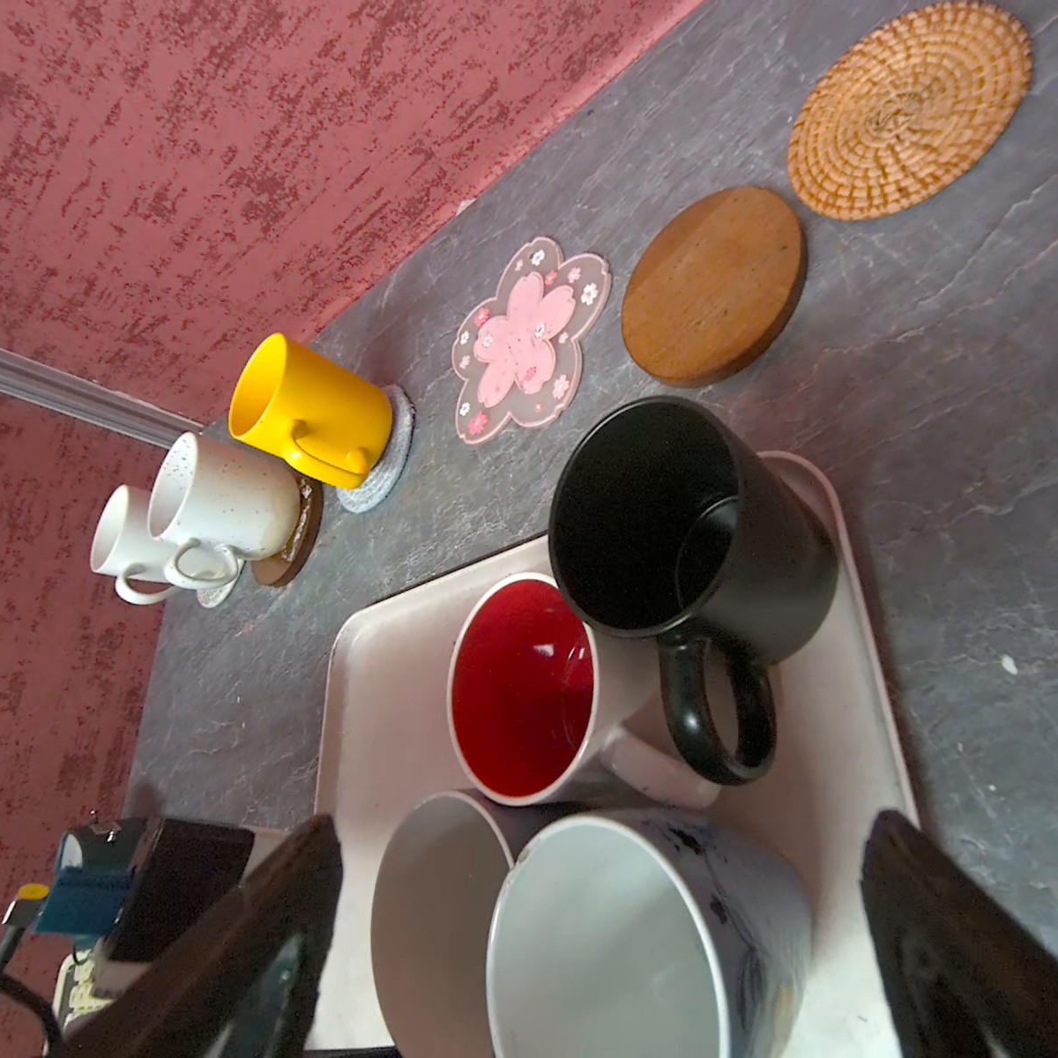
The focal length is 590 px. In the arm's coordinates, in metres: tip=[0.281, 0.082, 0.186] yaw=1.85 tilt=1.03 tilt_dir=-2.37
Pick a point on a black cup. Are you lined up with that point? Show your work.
Black cup: pixel (672, 521)
Where the gripper would land, going straight down: (888, 818)
Error right in the picture ≈ -0.067 m
Error up in the picture ≈ 0.118 m
Picture right, in the arm's axes = (cos(yaw), sin(yaw)) = (cos(1.85), sin(1.85)) = (-0.276, 0.961)
Picture up, in the arm's axes = (-sin(yaw), cos(yaw)) = (-0.961, -0.276)
Move = error right × picture right + error up × picture up = -0.067 × (-0.276, 0.961) + 0.118 × (-0.961, -0.276) = (-0.095, -0.097) m
New position = tip + move = (0.281, 0.082) + (-0.095, -0.097) = (0.186, -0.015) m
Distance to move = √((-0.095)² + (-0.097)²) = 0.136 m
Lined up (within 0.02 m)? 0.136 ≥ 0.02, so no
